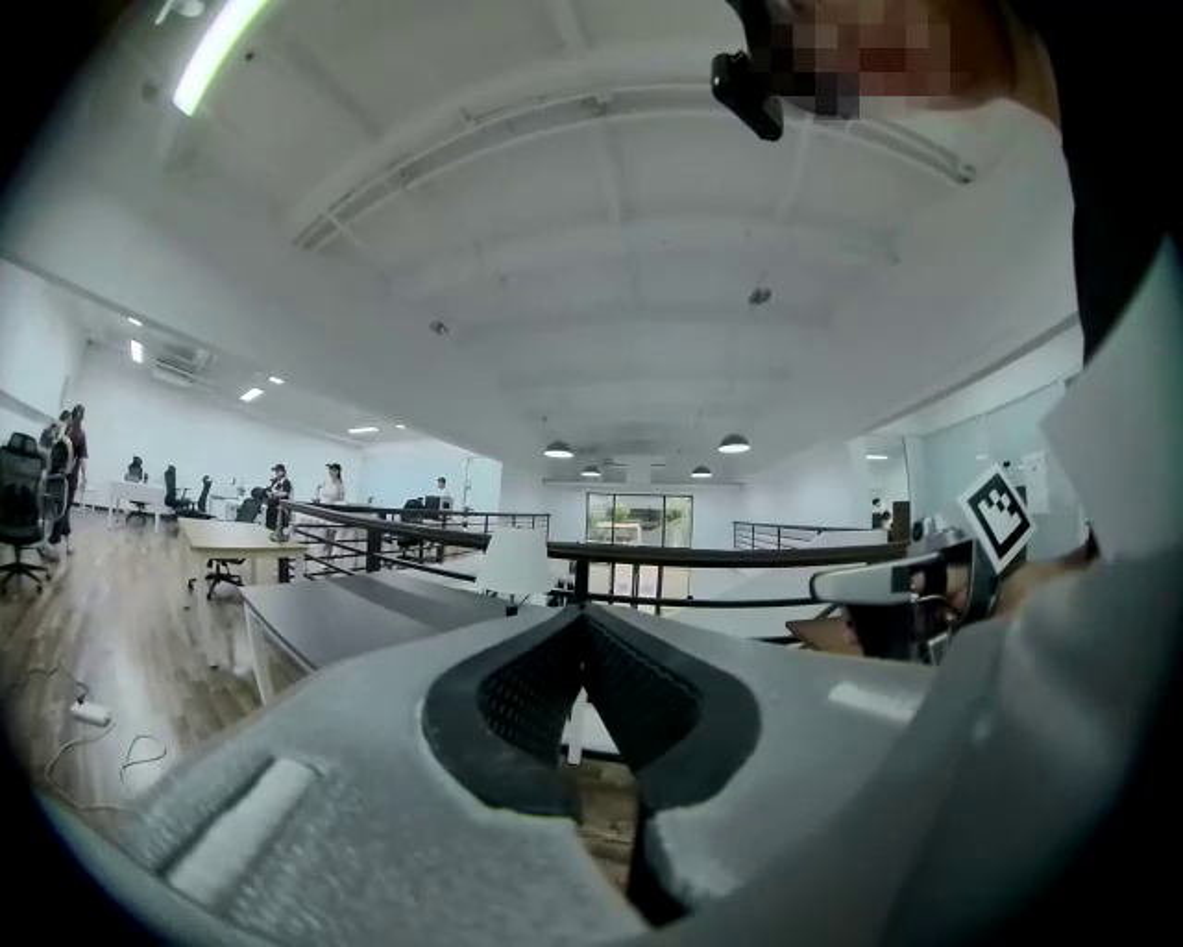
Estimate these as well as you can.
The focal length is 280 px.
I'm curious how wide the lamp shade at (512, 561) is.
Approximately 18.0 cm.
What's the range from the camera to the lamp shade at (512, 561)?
69.8 cm.
